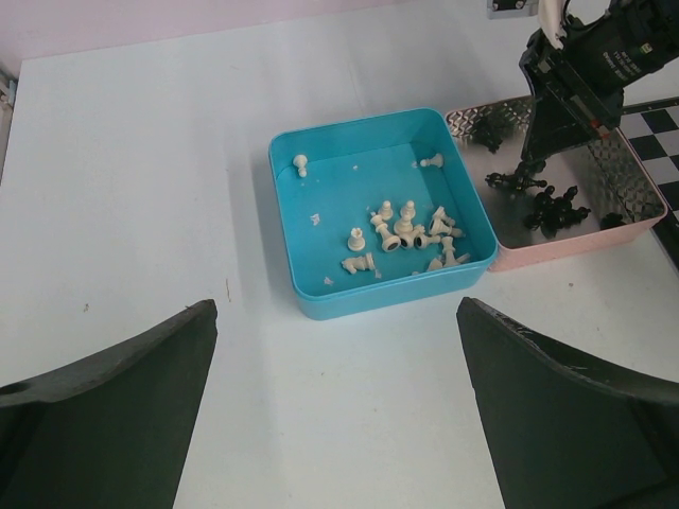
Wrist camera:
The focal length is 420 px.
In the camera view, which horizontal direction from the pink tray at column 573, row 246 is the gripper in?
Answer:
left
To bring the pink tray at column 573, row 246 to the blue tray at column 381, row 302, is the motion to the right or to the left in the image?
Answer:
left
